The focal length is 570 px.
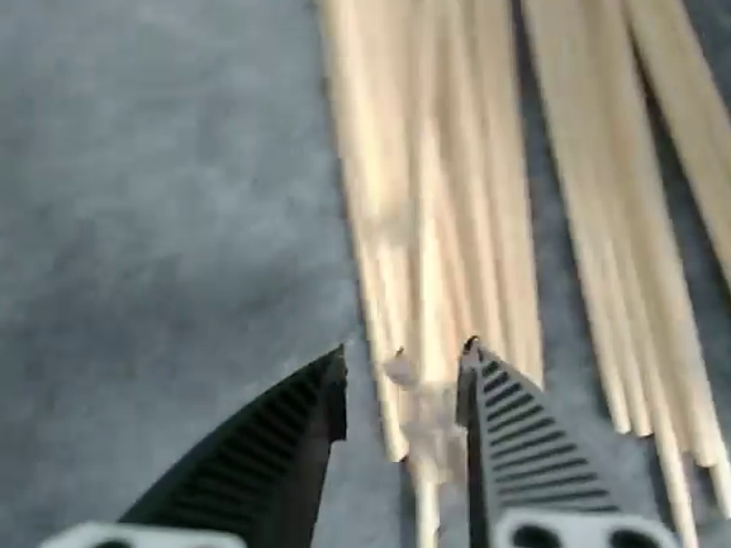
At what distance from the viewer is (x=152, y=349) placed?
0.21 meters

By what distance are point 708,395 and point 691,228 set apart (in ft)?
0.17

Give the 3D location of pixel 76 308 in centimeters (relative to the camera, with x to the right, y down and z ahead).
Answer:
(-10.6, 1.3, 21.3)

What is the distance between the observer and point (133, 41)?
7.83 inches

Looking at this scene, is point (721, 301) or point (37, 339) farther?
point (37, 339)

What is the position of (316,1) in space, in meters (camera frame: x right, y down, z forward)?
(-0.016, -0.087, 0.185)

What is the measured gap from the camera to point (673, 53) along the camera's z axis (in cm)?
16.4

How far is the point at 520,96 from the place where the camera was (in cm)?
17.5

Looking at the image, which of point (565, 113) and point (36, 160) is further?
point (36, 160)

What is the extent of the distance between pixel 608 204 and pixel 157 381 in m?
0.16

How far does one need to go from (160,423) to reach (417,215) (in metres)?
0.12

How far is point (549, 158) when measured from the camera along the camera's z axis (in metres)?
0.17

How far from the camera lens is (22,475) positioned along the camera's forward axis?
22.5 cm

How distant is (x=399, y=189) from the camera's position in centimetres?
18.3

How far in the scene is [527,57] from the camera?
174 millimetres

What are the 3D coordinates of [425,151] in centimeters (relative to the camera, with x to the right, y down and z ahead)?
(1.9, -3.8, 17.9)

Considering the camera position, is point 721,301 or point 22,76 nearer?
point 721,301

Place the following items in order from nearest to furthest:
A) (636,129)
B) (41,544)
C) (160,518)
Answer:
1. (160,518)
2. (636,129)
3. (41,544)

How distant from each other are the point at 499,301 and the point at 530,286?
10 millimetres

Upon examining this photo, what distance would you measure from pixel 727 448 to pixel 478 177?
11.3cm

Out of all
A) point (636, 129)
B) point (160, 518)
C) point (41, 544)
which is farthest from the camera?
point (41, 544)

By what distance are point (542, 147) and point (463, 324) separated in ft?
0.20

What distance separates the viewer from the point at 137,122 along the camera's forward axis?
0.659ft
